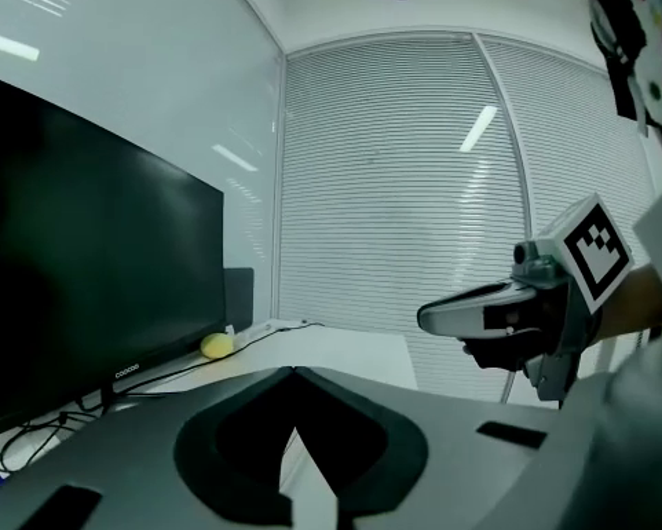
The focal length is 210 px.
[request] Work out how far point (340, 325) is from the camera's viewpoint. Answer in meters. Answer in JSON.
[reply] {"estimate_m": 0.943}
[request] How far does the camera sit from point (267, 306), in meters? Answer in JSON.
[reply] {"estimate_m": 0.964}
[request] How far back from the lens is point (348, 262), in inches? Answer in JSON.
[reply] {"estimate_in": 36.7}
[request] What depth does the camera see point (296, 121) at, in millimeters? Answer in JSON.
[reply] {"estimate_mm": 983}
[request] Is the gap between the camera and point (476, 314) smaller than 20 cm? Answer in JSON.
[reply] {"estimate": true}
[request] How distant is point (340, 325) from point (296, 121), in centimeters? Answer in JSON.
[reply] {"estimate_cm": 107.8}
